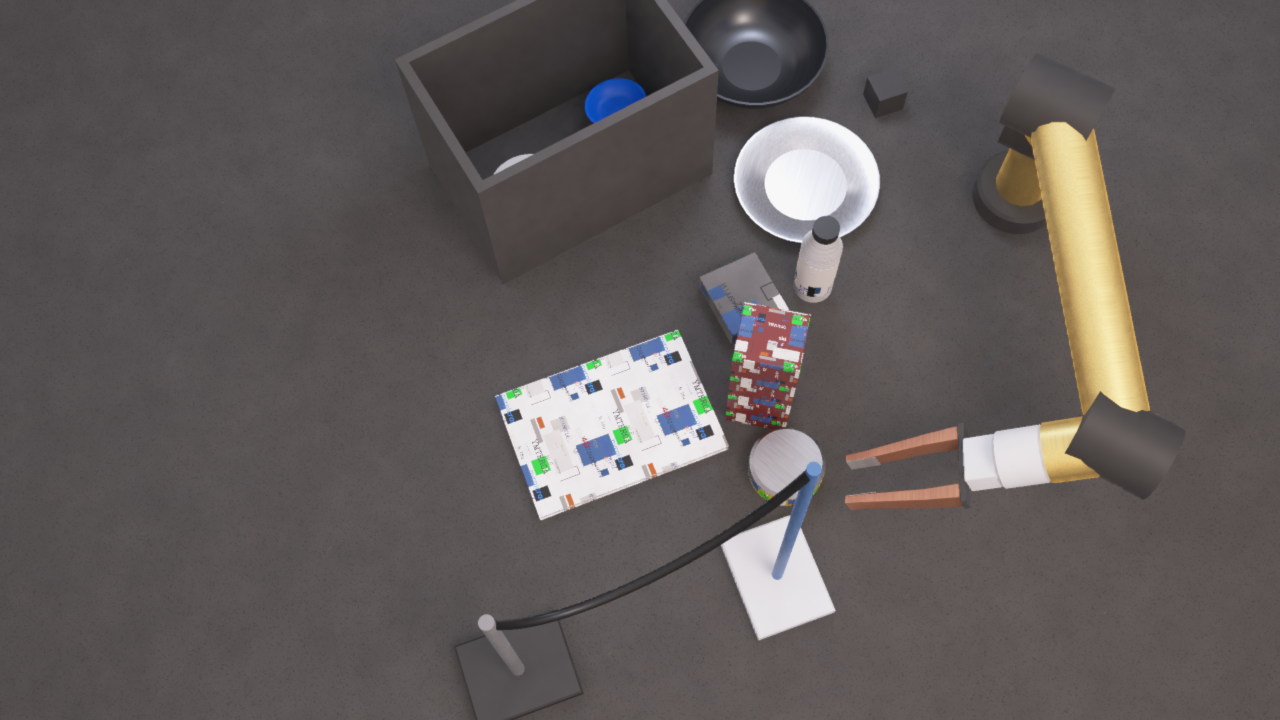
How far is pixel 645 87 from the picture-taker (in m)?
1.633

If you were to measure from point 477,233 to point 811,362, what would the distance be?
42.8 cm

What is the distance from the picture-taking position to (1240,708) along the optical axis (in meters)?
1.338

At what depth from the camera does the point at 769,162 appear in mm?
1600

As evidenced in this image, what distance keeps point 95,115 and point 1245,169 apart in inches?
57.94

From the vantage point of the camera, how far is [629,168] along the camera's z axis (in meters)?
1.475

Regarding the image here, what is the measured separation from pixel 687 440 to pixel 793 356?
20.8 centimetres

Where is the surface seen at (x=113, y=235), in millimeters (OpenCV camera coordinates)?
(-658, -156, 1585)

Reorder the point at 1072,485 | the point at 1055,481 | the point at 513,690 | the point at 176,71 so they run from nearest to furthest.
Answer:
the point at 1055,481, the point at 513,690, the point at 1072,485, the point at 176,71

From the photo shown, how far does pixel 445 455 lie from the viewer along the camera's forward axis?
146.5cm

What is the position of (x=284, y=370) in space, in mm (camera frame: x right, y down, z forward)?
(-423, 13, 1510)

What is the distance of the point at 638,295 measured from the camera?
5.047 feet

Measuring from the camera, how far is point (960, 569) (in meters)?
1.401

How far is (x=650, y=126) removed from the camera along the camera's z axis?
55.94 inches

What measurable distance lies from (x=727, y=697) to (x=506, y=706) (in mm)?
235

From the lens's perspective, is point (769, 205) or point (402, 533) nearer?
point (402, 533)

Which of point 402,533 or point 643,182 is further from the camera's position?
point 643,182
